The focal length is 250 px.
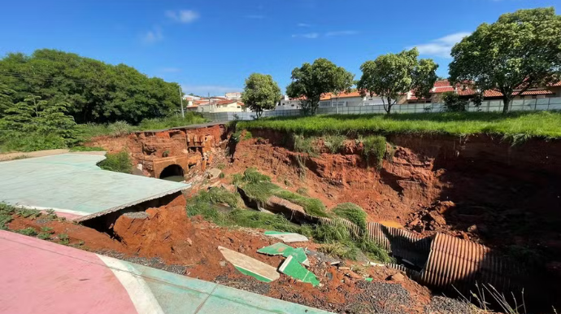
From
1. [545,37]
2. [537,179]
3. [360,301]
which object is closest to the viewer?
[360,301]

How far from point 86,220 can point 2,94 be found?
19.4 m

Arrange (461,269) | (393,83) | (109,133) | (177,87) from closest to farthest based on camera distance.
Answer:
(461,269)
(393,83)
(109,133)
(177,87)

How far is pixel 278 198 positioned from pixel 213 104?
38563 millimetres

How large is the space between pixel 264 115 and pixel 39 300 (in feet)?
94.4

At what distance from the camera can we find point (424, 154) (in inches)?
371

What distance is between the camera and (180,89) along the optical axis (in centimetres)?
3228

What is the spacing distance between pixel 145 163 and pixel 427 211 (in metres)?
17.3

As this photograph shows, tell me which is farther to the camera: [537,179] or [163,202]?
[537,179]

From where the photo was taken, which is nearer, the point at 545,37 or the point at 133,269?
the point at 133,269

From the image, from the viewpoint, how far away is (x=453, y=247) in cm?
570

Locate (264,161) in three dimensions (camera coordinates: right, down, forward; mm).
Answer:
(-922, 260, 14344)

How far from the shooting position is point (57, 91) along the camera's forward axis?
19391mm

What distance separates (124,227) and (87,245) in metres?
1.27

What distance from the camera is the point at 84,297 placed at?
6.11ft

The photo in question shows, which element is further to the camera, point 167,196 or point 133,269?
point 167,196

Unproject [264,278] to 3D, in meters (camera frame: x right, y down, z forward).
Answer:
(-0.28, 2.18, 4.43)

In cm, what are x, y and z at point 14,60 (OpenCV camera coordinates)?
(-2359, -854, 2184)

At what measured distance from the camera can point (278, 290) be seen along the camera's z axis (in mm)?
3152

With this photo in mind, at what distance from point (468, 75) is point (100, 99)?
27.2 m

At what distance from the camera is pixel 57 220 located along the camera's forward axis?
3.90 meters

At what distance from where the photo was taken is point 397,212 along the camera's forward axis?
925 cm

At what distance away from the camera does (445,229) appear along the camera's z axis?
751cm
